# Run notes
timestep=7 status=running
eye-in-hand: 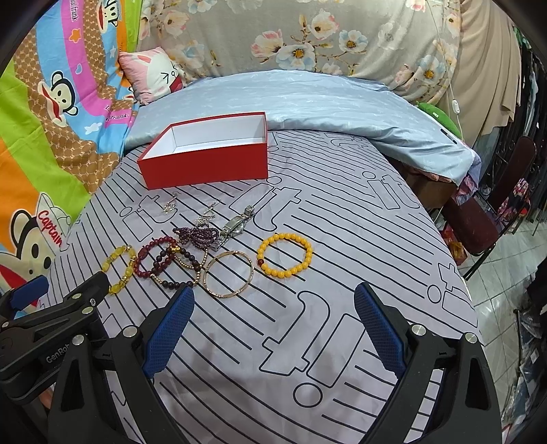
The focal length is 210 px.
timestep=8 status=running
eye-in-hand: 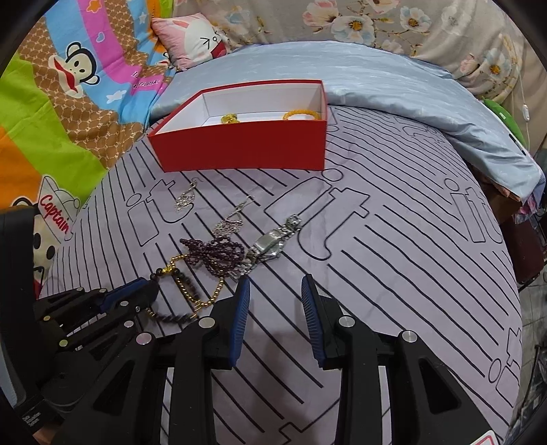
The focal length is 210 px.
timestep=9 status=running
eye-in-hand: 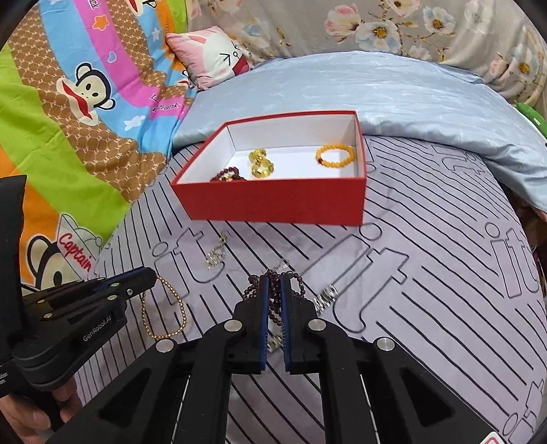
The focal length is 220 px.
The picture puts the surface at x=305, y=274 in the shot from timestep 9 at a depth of 20.9cm.
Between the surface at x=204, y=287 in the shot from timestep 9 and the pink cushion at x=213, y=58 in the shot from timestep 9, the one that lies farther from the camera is the pink cushion at x=213, y=58 in the shot from timestep 9.
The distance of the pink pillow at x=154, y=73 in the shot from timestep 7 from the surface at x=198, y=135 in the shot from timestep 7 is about 72.6cm.
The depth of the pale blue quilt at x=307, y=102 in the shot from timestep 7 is 59.8cm.
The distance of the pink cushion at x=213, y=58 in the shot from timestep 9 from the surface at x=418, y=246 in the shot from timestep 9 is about 101.0cm.
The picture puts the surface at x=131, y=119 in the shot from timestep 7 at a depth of 55.0cm.
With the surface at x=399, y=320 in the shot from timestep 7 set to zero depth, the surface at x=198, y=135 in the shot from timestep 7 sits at 37.5cm.
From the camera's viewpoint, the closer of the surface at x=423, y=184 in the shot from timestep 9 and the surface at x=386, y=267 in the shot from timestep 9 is the surface at x=386, y=267 in the shot from timestep 9.
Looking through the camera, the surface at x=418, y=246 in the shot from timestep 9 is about 19.6cm away.
